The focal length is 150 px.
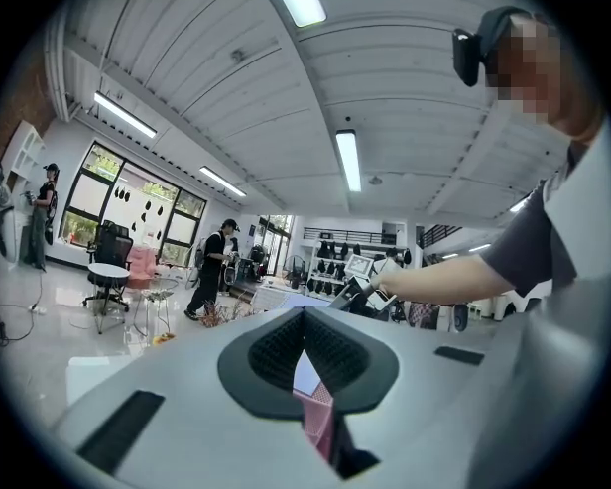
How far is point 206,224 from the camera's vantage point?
402.9 cm

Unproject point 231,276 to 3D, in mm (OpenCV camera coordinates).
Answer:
(-1986, 870, 3753)

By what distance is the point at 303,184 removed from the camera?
3.076 m

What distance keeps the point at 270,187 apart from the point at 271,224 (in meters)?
1.760

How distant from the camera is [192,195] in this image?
370.6cm

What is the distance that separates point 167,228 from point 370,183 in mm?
4887

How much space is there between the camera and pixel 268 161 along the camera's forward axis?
2.424 meters

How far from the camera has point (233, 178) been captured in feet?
10.494

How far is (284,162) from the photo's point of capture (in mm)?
2398

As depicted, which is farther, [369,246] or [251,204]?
[251,204]

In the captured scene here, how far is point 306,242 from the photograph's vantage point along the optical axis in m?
5.275

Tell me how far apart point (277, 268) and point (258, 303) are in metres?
3.216

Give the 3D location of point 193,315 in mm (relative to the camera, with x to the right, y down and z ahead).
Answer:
(-1782, 1168, 1951)

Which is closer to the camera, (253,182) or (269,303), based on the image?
(269,303)

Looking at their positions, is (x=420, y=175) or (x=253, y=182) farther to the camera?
(x=253, y=182)

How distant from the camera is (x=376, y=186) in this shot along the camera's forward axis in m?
2.628

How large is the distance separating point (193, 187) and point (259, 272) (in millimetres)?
3689

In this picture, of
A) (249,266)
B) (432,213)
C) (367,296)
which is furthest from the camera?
(249,266)

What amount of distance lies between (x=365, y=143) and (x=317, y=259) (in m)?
2.347

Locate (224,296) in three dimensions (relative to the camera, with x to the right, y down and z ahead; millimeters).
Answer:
(-2086, 1355, 3502)

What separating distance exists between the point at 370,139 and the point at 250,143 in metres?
1.780

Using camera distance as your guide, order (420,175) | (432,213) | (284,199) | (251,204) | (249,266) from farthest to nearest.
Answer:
(249,266), (251,204), (284,199), (432,213), (420,175)

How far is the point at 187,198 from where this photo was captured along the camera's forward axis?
11.792ft
